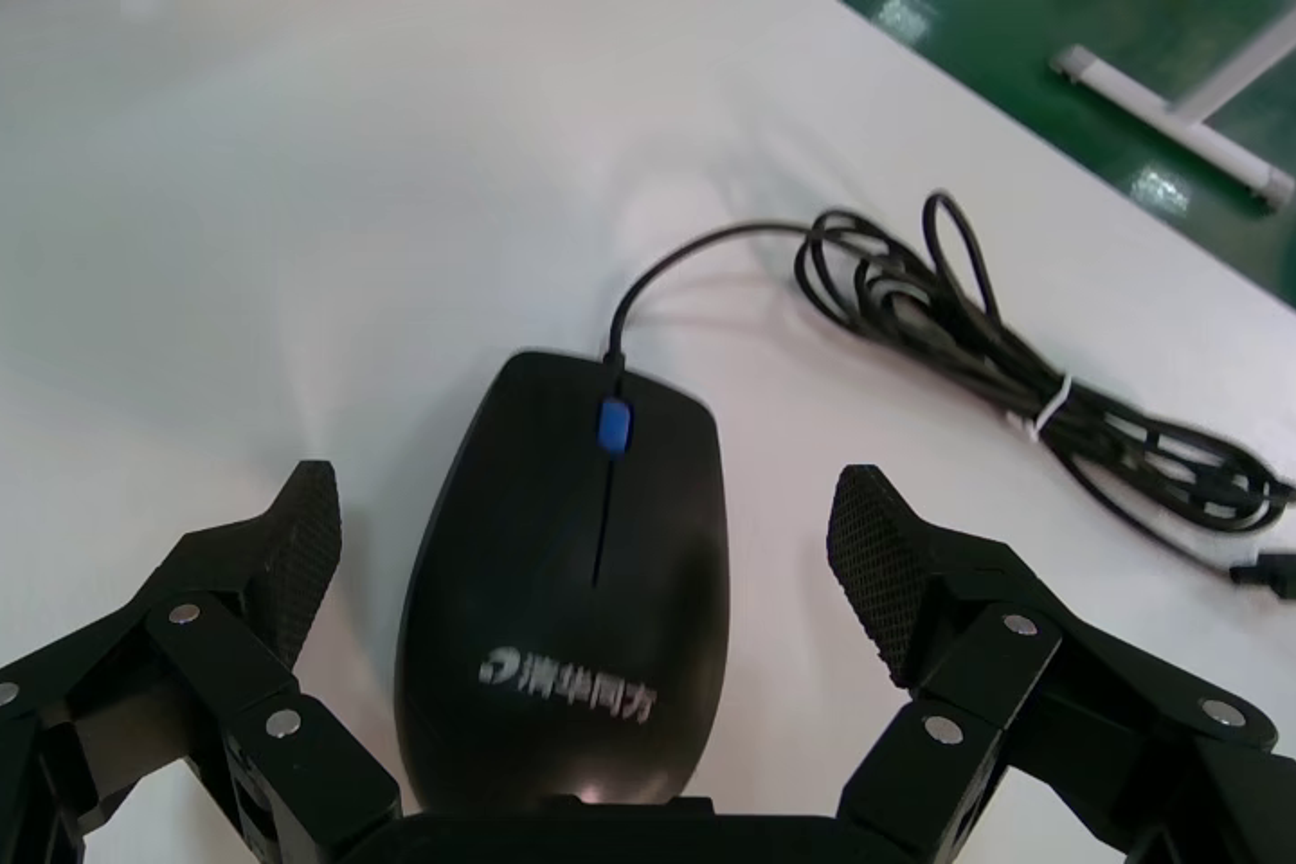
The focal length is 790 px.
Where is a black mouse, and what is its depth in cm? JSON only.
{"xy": [567, 602], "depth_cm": 13.4}
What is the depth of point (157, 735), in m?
0.098
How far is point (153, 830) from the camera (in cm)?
13.2
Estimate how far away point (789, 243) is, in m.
0.229
